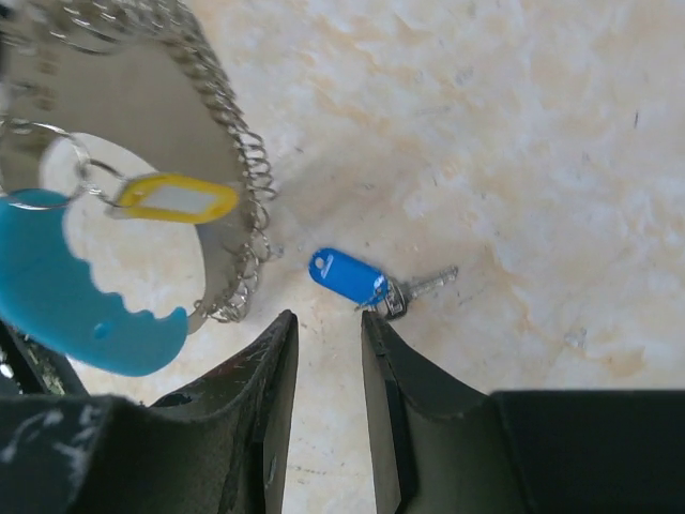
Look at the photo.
If the yellow key at (x=165, y=197) were picked up and set down at the blue key at (x=338, y=272), which way would it have moved across the image: left or right? -> Right
With the blue-headed key at (x=50, y=300) as the goal, is the required motion of the blue key at (x=338, y=272) to the left or to the right in the image? -> Left
If the robot picked up the blue-headed key at (x=50, y=300) and carried it to the blue key at (x=338, y=272), would that object end up farther from the camera or closer to it than where it started? -> Farther
is the yellow key at (x=165, y=197) closer to the camera than the blue key at (x=338, y=272) or farther? one word please -> Closer
If the blue-headed key at (x=50, y=300) were slid to the yellow key at (x=165, y=197), which way would it move in the image, down or up? -> Up
